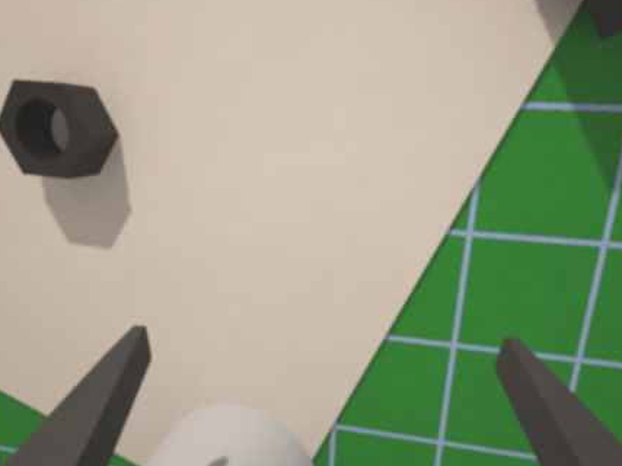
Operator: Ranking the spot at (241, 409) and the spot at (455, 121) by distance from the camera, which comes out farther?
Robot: spot at (241, 409)
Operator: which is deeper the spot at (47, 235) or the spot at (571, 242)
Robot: spot at (47, 235)
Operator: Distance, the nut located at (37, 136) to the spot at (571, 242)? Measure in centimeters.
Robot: 23.2
